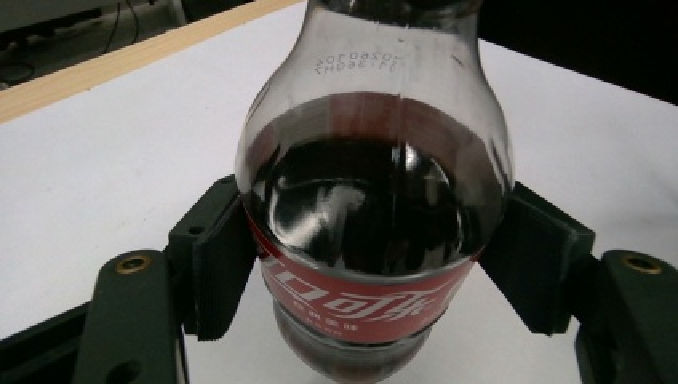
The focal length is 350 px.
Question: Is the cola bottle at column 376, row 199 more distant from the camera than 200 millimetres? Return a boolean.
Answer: false

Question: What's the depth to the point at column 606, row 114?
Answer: about 349 millimetres

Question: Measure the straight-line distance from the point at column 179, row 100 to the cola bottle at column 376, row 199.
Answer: about 326 millimetres

